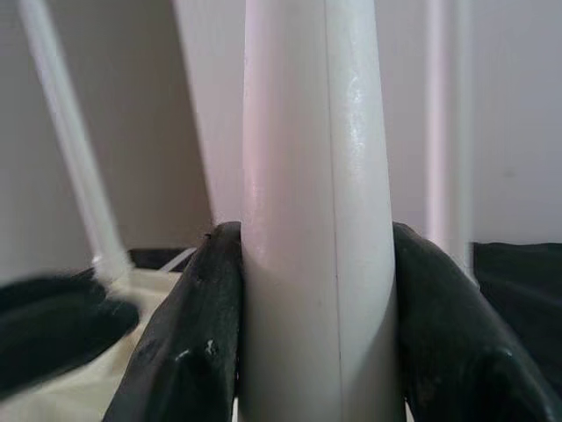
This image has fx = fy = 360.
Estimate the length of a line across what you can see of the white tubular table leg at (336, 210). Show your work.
Real size: about 3.0 cm
Edges: (244, 210), (390, 210)
Size in pixels = 390 - 244 = 146 px
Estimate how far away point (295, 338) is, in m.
0.064
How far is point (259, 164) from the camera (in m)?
0.071
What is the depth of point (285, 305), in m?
0.064
